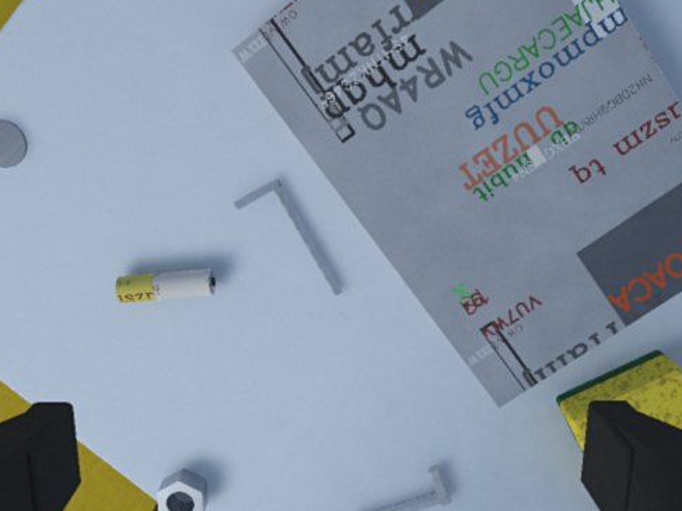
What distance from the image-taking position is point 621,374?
0.36 meters

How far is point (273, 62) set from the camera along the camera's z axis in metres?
0.32

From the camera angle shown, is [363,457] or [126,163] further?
[363,457]

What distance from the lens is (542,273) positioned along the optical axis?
0.34 metres

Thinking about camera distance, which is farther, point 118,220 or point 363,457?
point 363,457

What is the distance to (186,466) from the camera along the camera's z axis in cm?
38.7

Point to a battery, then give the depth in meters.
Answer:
[165, 286], 0.345 meters

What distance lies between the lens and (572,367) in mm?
368

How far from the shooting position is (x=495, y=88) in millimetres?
317

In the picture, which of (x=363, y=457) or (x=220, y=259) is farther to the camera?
(x=363, y=457)

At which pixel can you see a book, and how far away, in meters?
(495, 157), 0.325 meters

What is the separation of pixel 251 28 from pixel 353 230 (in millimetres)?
113

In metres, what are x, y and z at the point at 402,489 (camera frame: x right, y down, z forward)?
(0.036, 0.137, 0.389)

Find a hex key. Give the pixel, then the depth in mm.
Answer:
[297, 224], 346 mm

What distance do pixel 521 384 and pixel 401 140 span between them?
5.72 inches

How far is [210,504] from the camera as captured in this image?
393 mm

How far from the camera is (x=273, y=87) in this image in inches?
12.53

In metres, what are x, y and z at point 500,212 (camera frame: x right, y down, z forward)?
(0.080, -0.022, 0.332)

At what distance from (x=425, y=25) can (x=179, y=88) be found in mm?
125

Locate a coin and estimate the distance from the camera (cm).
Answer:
(3, 143), 34.0 cm

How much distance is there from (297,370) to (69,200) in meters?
0.15

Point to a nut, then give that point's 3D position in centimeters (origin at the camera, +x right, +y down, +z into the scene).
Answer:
(178, 507), at (-9.5, 14.7, 38.7)
